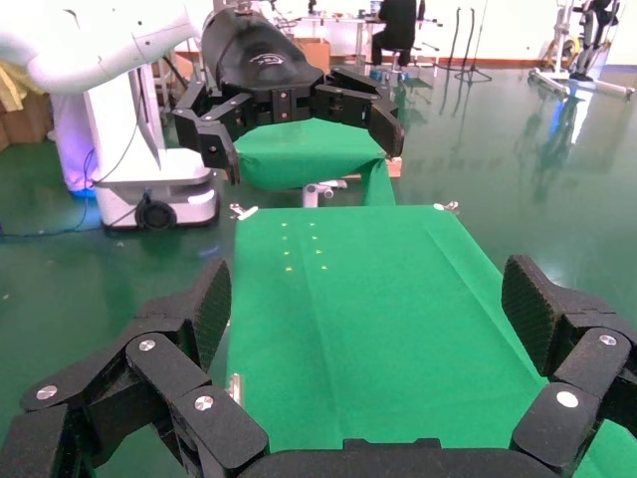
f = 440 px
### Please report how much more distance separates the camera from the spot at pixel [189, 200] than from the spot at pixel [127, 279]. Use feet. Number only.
0.8

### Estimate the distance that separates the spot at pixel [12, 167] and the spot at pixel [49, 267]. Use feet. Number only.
3.7

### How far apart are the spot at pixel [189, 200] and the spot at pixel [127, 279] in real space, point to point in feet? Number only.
1.4

